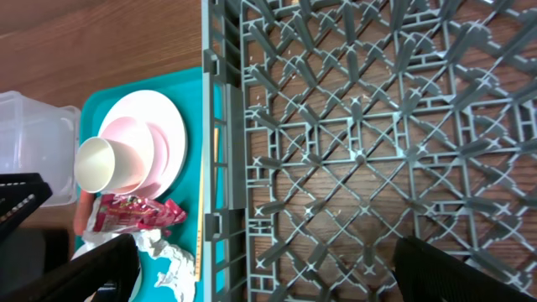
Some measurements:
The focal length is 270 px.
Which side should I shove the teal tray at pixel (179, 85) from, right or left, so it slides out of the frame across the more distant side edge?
left
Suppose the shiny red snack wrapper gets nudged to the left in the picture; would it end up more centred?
no
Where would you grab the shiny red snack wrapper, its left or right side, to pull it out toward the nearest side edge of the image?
left
